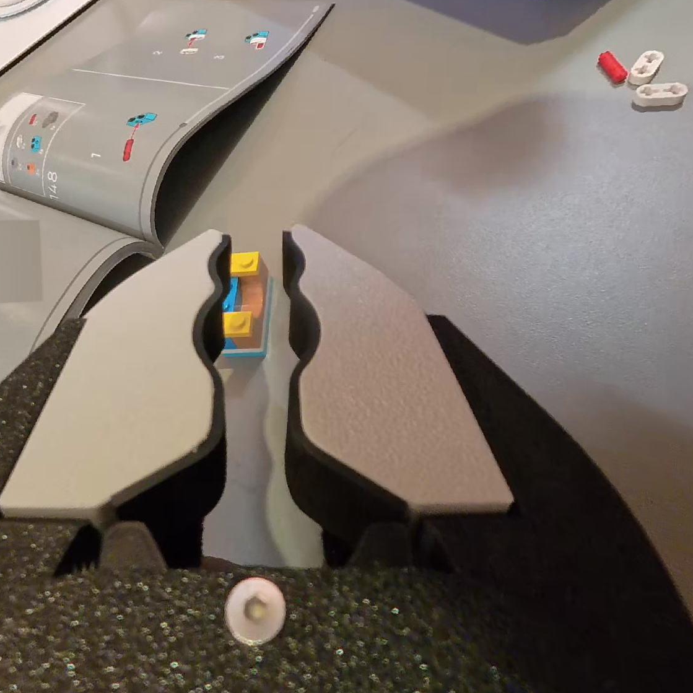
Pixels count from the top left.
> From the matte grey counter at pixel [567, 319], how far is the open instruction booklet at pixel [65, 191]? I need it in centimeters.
I'd say 20.8 cm.
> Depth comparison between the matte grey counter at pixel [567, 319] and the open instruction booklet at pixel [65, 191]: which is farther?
The open instruction booklet is more distant.
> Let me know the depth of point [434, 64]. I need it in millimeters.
Looks like 224 mm.
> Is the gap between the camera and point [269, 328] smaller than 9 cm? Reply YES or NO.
NO
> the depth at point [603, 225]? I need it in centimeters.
Looks like 18.0 cm.
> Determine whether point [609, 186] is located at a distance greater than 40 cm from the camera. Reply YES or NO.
NO
